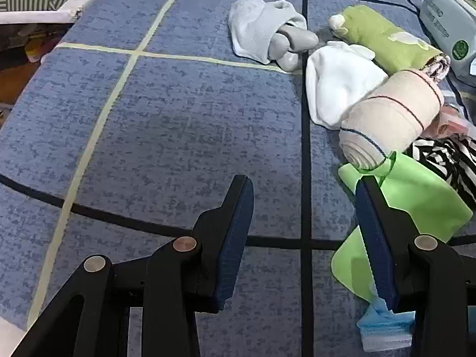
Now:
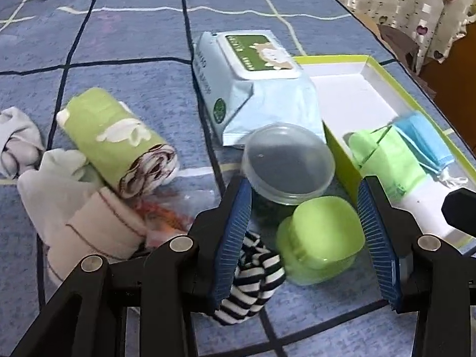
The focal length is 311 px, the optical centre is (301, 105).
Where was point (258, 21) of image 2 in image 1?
out of view
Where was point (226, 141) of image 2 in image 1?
[472, 71]
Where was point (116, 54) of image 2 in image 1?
out of view
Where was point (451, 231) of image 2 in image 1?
out of view
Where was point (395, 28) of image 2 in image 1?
out of view
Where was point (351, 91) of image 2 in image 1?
out of view
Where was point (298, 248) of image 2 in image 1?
out of view
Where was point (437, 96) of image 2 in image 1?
out of view
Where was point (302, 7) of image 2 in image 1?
out of view
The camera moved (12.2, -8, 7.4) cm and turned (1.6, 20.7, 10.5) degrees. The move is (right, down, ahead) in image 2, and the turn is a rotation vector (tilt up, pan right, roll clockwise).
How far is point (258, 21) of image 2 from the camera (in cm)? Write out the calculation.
Same point in image 1: out of view, so can't triangulate
Estimated depth ≈ 49.8 cm
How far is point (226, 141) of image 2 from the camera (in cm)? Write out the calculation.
Same point in image 1: (472, 71)
Lens distortion: too large to triangulate
Estimated depth ≈ 26.0 cm
